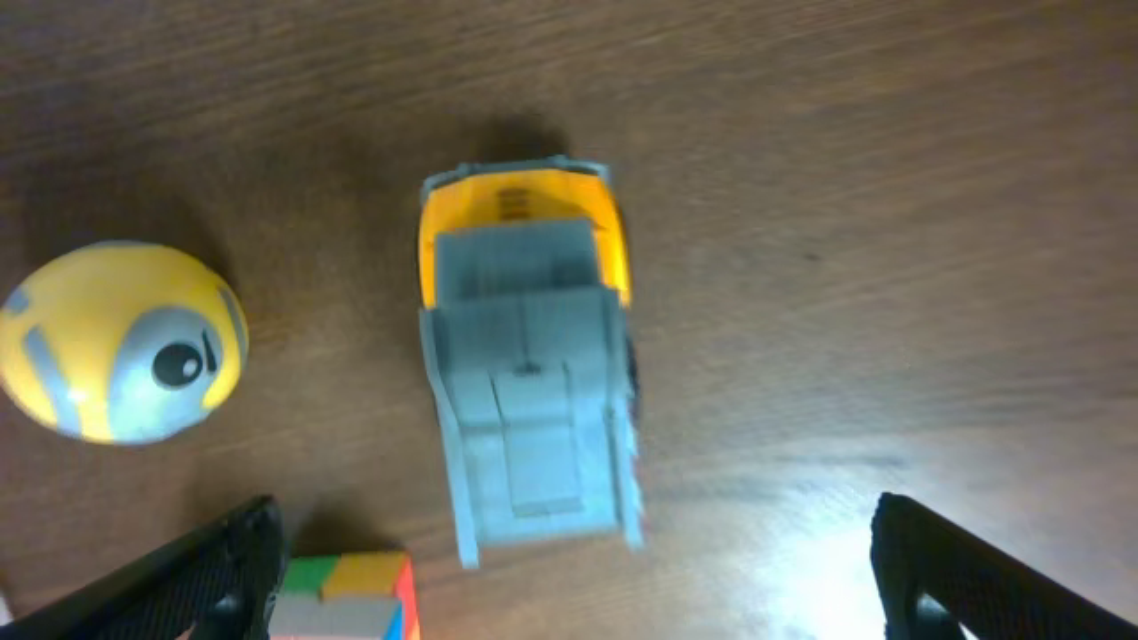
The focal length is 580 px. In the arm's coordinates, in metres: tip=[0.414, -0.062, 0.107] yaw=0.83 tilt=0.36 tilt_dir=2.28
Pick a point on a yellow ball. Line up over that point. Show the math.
Yellow ball: at (125, 331)
Going straight down, the gripper lands at: (555, 444)
Offset right in the image: about -0.111 m
Offset up in the image: about 0.027 m
Image right, in the arm's axes = (cos(yaw), sin(yaw)) = (cos(0.83), sin(0.83)) = (0.675, 0.738)
Image up, in the arm's axes = (-sin(yaw), cos(yaw)) = (-0.738, 0.675)
Move = offset right * image right + offset up * image up = -0.111 * (0.675, 0.738) + 0.027 * (-0.738, 0.675) = (-0.095, -0.064) m
Target = tip + move = (0.414, -0.062) + (-0.095, -0.064) = (0.319, -0.126) m
Distance to move = sqrt((-0.095)^2 + (-0.064)^2) = 0.115 m
Lined up before the move (within 0.02 m)? 0.115 >= 0.02, so no
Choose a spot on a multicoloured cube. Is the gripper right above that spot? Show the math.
Multicoloured cube: at (345, 598)
Going straight down, the gripper lands at: (555, 444)
Offset right in the image: about -0.067 m
Offset up in the image: about -0.063 m
Image right, in the arm's axes = (cos(yaw), sin(yaw)) = (cos(0.83), sin(0.83)) = (0.675, 0.738)
Image up, in the arm's axes = (-sin(yaw), cos(yaw)) = (-0.738, 0.675)
Move = offset right * image right + offset up * image up = -0.067 * (0.675, 0.738) + (-0.063) * (-0.738, 0.675) = (0.001, -0.092) m
Target = tip + move = (0.414, -0.062) + (0.001, -0.092) = (0.415, -0.154) m
Distance to move = sqrt(0.001^2 + (-0.092)^2) = 0.092 m
Lined up (within 0.02 m)? 0.092 >= 0.02, so no
